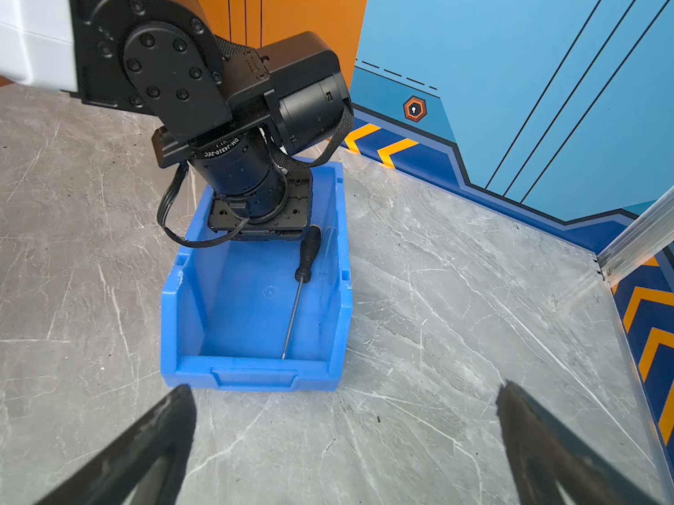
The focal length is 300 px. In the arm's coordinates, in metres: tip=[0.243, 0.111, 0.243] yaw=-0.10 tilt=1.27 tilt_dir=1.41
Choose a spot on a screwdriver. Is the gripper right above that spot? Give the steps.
Screwdriver: pixel (307, 253)
Going straight down, the gripper lands at: (292, 498)
Error right in the picture ≈ -0.009 m, ignoring height (the point only appears right of the landing spot because of the viewpoint)
Error up in the picture ≈ 0.222 m
Picture right, in the arm's axes = (cos(yaw), sin(yaw)) = (cos(-0.10), sin(-0.10)) = (0.995, -0.100)
Picture up, in the arm's axes = (-sin(yaw), cos(yaw)) = (0.100, 0.995)
Move = error right × picture right + error up × picture up = -0.009 × (0.995, -0.100) + 0.222 × (0.100, 0.995) = (0.013, 0.222) m
Target = tip + move = (0.243, 0.111) + (0.013, 0.222) = (0.256, 0.333) m
Length of the move = √(0.013² + 0.222²) = 0.222 m
Lined up (within 0.02 m)? 0.222 ≥ 0.02, so no
